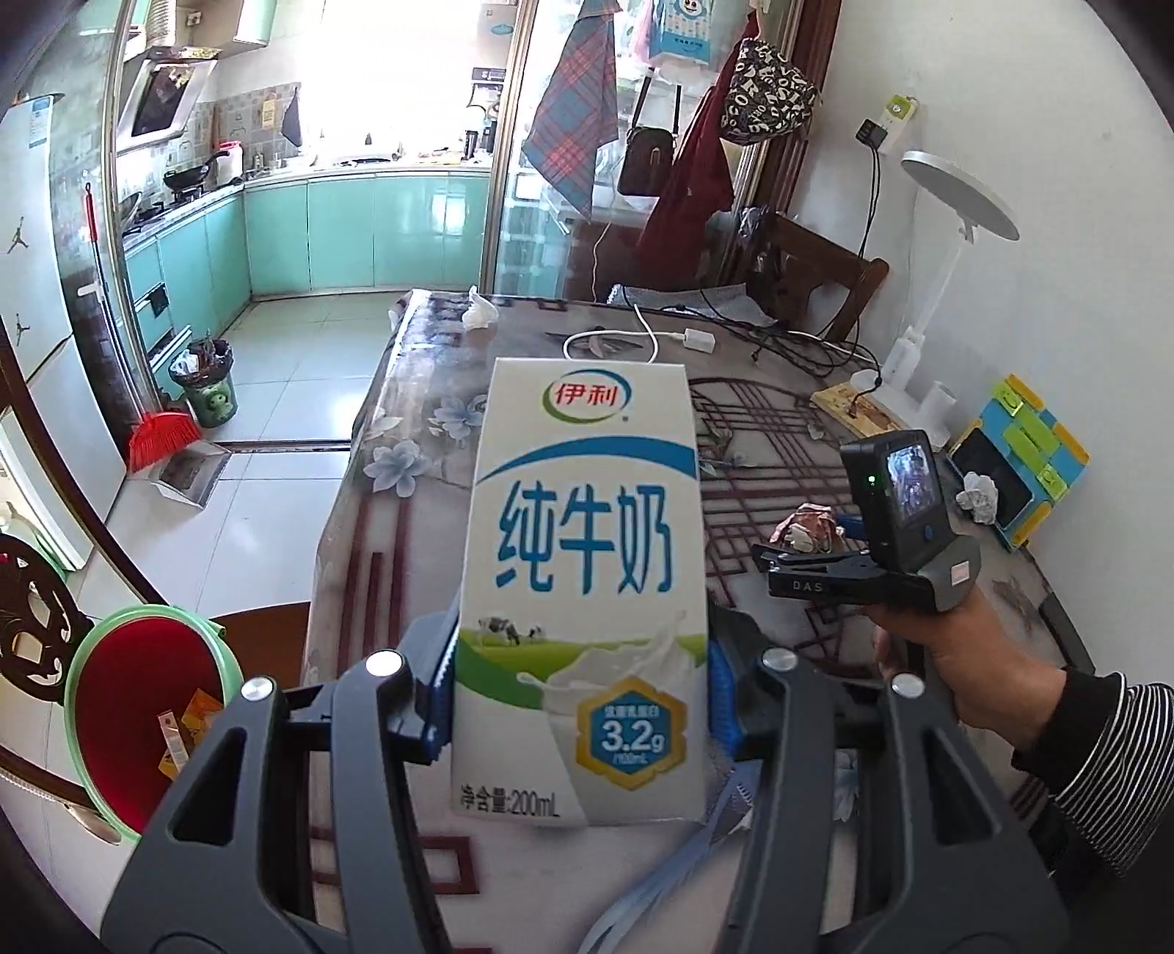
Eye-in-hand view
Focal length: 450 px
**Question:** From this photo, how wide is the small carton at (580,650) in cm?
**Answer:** 5.1 cm

